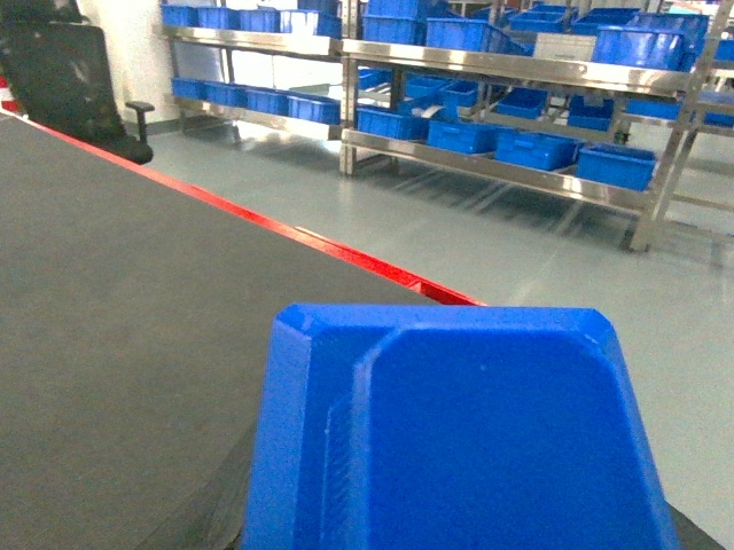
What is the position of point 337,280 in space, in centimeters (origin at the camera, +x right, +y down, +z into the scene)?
(-4.8, -0.8, 56.0)

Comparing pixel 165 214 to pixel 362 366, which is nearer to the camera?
pixel 362 366

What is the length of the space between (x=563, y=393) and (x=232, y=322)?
44.6 cm

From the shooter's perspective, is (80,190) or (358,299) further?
(80,190)

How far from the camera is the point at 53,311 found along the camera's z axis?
47.4cm

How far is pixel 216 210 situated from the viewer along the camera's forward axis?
735mm

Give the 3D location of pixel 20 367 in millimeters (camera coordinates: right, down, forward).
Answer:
(-308, 69, 398)

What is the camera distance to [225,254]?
1.979 ft

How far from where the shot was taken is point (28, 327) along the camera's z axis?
0.448m

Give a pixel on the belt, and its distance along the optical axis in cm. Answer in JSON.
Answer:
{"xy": [138, 298], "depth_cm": 50.4}

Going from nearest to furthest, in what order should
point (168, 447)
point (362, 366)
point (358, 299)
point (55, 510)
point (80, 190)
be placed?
point (362, 366)
point (55, 510)
point (168, 447)
point (358, 299)
point (80, 190)

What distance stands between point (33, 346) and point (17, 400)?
7.4cm

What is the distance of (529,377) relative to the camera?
6.4 cm

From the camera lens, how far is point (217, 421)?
36.0 cm

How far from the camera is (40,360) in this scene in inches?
16.02

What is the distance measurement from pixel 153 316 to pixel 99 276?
0.123 m

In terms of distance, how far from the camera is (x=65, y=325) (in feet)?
1.487

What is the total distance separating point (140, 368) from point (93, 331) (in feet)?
0.273
